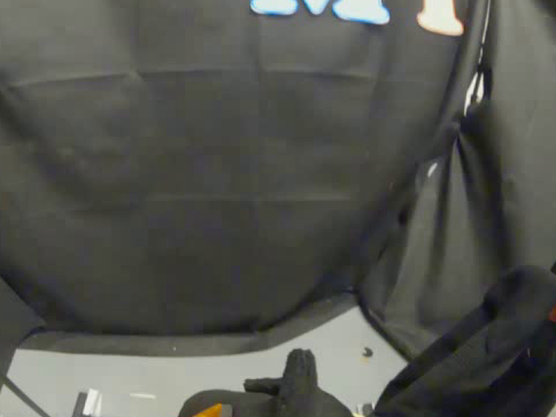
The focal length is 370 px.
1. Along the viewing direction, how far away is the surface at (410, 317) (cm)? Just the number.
106.0
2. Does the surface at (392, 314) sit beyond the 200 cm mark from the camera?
nope
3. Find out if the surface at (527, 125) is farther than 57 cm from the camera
yep
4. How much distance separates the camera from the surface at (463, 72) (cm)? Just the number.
78.0
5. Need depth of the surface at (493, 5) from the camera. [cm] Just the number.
71.0
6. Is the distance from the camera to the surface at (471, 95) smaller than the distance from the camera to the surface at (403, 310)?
yep
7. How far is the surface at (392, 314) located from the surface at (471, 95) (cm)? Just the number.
75.1
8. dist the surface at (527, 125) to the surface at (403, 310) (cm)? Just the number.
72.4
